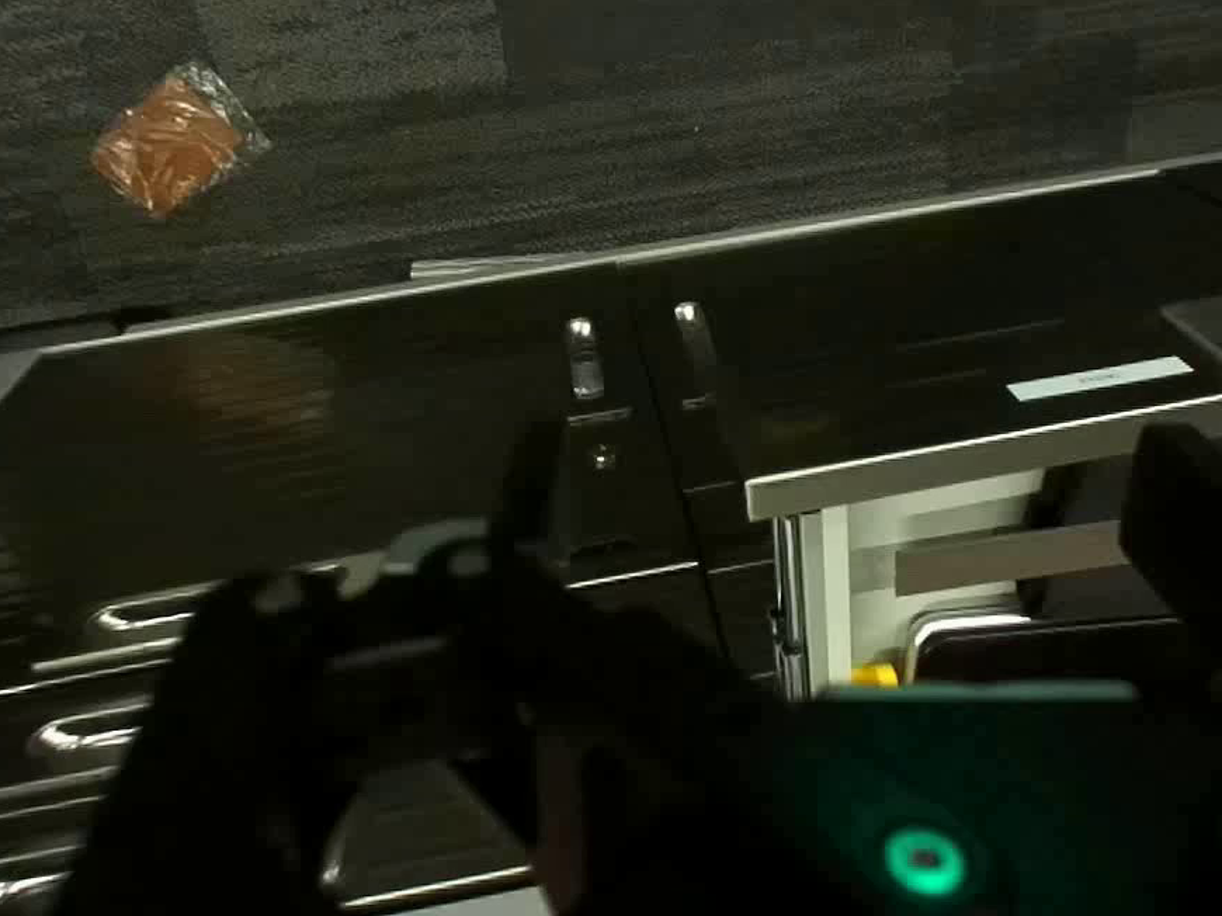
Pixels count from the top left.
Prompt: What's your best estimate of how long the orange packet is?
Response: 18.6 cm.

Prompt: Hey, which is nearer the camera, the dark cabinet or the orange packet?
Response: The dark cabinet.

